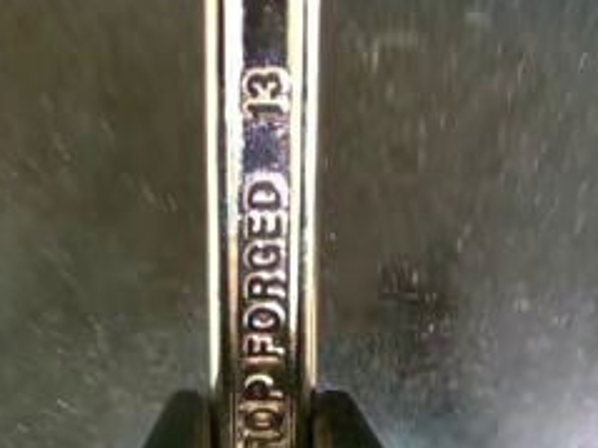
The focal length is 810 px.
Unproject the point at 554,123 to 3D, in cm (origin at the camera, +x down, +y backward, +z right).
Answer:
(-3.3, -26.6, 8.2)

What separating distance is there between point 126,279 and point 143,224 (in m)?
0.020

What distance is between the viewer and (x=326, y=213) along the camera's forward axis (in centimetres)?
27.4

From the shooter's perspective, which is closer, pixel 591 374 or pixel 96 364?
pixel 591 374

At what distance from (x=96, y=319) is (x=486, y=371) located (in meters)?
0.130

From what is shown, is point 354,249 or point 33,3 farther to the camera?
point 33,3

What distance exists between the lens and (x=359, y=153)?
0.274m

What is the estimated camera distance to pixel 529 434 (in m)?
0.261

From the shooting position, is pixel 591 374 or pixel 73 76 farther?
pixel 73 76

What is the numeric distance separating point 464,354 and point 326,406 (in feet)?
0.602

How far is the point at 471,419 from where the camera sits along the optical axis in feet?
0.864

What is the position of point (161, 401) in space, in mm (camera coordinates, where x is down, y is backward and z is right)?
(59, -276, -46)

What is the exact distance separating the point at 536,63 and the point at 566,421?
113 mm

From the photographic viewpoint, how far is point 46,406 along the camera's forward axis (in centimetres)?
28.1

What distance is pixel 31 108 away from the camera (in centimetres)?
29.1

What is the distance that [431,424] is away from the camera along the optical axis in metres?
0.265

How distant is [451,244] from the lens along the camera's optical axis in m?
0.268

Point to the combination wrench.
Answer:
(271, 143)
